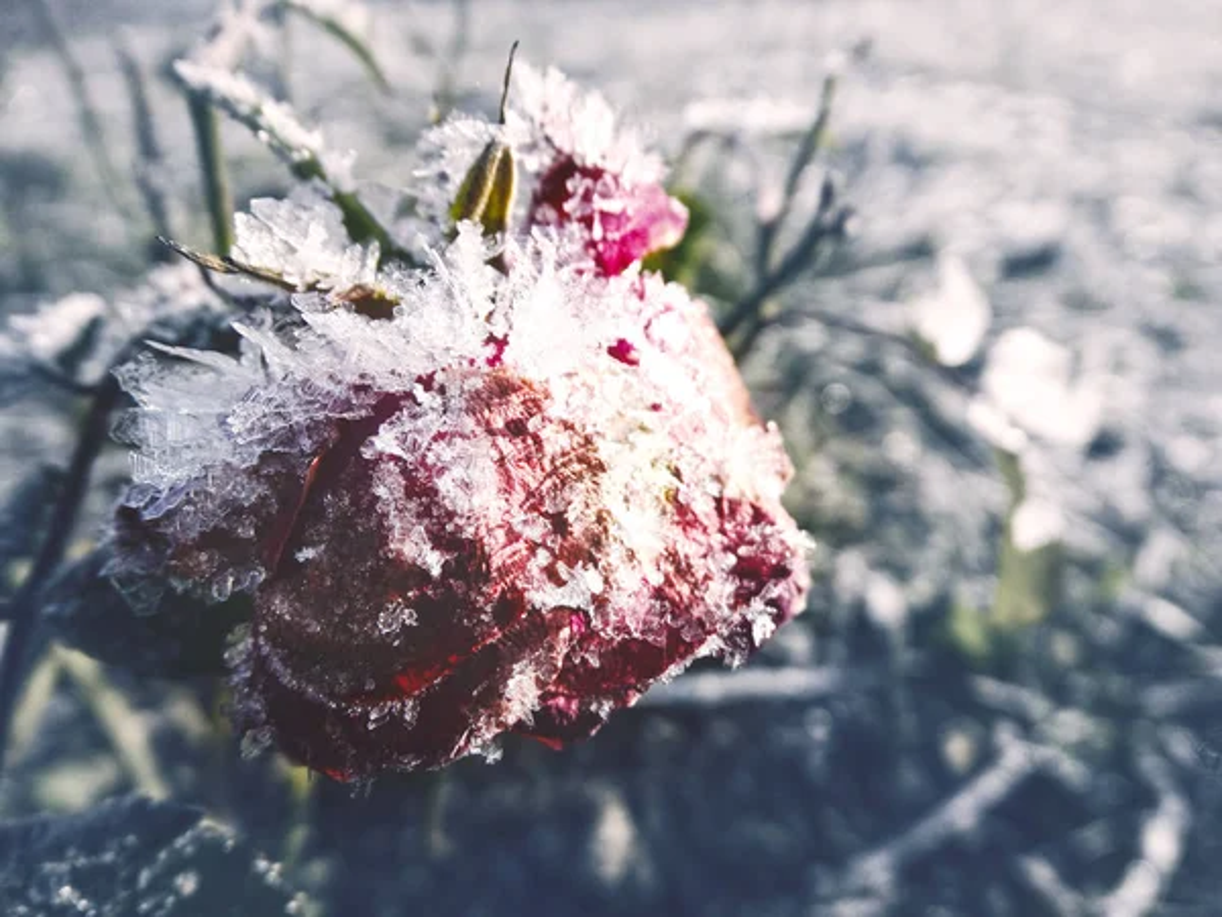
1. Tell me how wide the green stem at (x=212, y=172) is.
0.1 inches
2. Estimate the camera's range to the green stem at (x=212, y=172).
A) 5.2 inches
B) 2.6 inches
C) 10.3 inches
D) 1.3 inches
A
